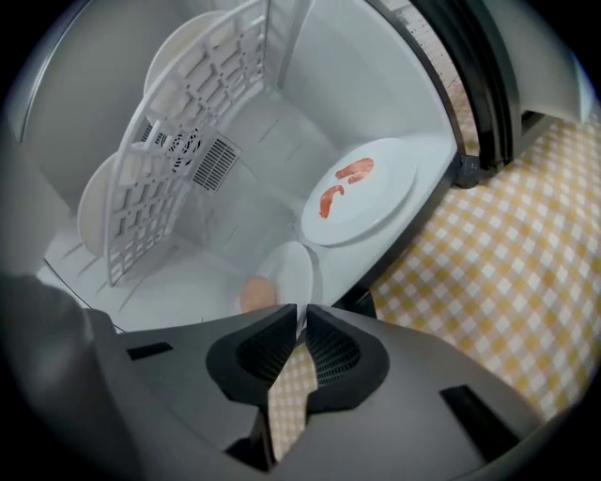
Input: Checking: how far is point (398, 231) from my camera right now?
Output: about 100 millimeters
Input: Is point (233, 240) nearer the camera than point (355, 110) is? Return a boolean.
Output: false
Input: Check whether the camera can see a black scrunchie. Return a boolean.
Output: false
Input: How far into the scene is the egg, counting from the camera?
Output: about 145 millimeters
